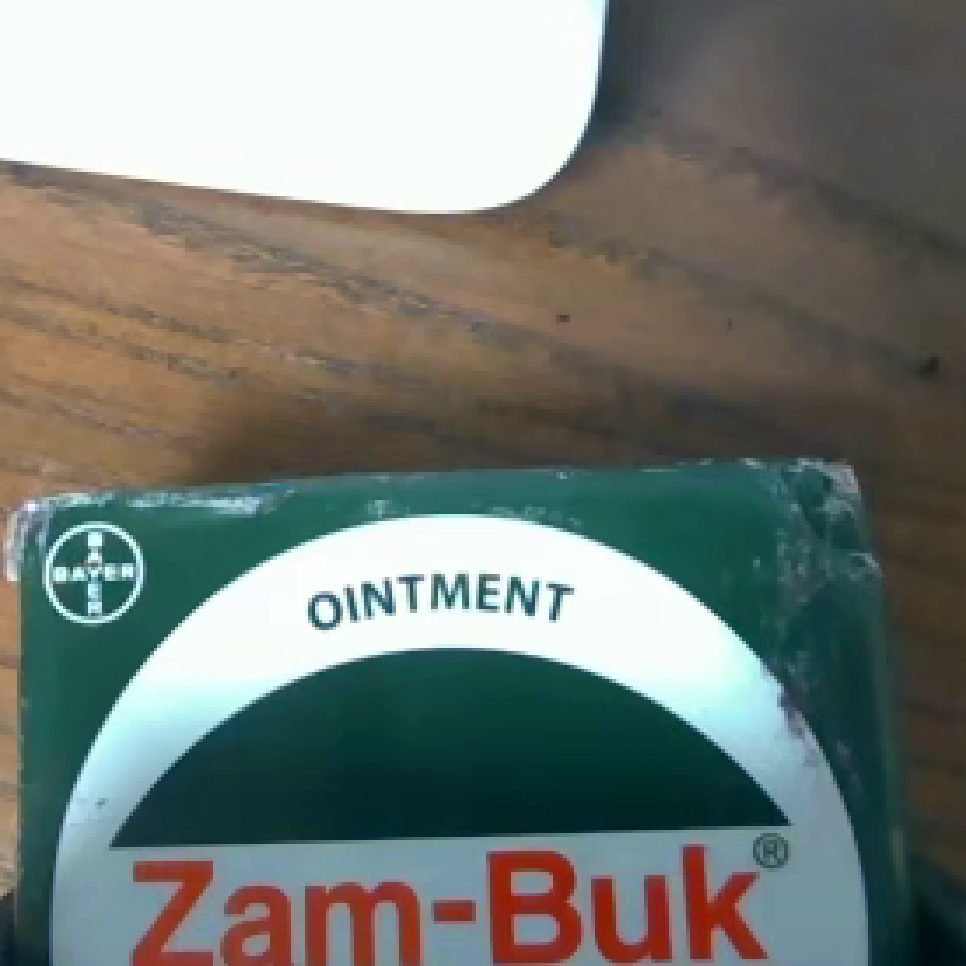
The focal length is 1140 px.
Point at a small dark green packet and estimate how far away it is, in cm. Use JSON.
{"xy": [463, 897], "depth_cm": 7.8}
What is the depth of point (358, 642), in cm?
8.1
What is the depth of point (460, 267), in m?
0.112
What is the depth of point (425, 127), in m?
0.096
